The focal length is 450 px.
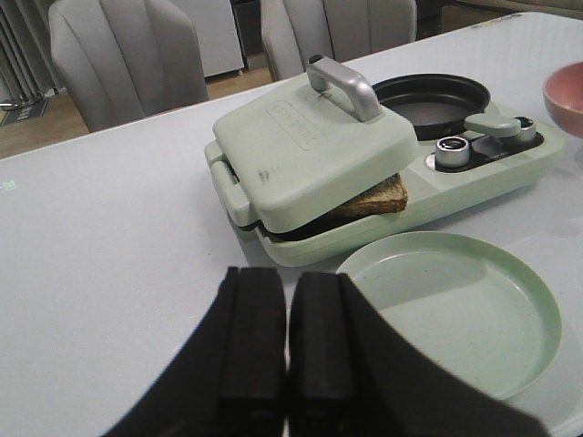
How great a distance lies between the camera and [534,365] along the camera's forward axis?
32.7cm

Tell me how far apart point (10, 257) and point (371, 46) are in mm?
1177

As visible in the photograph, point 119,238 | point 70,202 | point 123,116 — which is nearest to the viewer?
point 119,238

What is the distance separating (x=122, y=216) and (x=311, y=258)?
1.001ft

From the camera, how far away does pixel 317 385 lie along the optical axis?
3.09 inches

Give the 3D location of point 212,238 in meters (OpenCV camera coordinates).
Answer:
(-0.094, 0.048, 0.529)

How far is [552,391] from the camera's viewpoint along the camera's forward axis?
31.7cm

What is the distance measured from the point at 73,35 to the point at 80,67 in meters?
0.109

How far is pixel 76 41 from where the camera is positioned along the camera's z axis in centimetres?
149.0

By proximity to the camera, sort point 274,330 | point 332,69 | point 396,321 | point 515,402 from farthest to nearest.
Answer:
point 332,69 → point 396,321 → point 515,402 → point 274,330

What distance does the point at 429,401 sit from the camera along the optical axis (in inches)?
2.57

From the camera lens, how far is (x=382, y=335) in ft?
0.276

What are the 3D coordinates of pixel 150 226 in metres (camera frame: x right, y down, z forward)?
(-0.181, 0.036, 0.571)

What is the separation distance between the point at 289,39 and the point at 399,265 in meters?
1.050

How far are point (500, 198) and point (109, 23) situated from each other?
150.6 centimetres

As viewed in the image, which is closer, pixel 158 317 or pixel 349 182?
pixel 349 182

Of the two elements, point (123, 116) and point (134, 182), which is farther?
point (123, 116)

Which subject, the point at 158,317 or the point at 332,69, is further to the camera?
the point at 332,69

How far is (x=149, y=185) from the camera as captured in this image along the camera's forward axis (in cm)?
65.9

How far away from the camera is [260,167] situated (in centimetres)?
44.5

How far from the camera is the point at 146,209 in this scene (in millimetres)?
604

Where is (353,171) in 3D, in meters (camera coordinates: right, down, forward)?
(0.054, -0.024, 0.393)

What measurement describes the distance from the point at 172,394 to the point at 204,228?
490 mm
